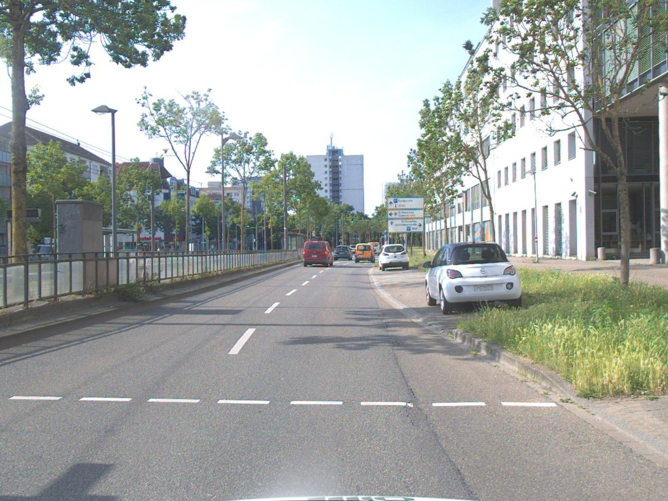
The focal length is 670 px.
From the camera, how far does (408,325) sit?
12912 millimetres

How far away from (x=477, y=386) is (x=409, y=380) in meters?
0.80

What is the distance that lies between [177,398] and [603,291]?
373 inches

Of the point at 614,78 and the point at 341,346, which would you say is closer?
the point at 341,346

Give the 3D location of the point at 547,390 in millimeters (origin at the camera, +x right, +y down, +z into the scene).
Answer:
(2217, 1383, 7052)

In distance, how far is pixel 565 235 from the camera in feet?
124

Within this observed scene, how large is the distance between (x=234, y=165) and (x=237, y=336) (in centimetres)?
2720

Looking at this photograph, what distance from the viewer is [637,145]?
35343mm

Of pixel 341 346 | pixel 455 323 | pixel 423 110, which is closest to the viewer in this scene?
pixel 341 346

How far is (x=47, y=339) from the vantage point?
1110cm

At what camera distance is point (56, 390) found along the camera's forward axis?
23.8ft

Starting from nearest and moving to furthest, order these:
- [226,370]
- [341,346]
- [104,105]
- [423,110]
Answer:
[226,370] → [341,346] → [104,105] → [423,110]

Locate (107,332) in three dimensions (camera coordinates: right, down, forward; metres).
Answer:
(-4.09, 1.40, 12.13)

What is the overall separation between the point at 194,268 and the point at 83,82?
10.1m

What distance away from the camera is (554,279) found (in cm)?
1735

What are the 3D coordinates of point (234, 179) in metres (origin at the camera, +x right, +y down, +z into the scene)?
(-5.54, -3.80, 37.61)

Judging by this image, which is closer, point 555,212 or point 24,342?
point 24,342

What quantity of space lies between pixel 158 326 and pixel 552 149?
107 feet

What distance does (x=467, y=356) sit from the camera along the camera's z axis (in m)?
9.14

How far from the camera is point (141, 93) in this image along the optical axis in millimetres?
25791

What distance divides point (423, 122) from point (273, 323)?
15.0 meters

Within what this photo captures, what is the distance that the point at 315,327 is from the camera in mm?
12681

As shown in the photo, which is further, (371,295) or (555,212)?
(555,212)
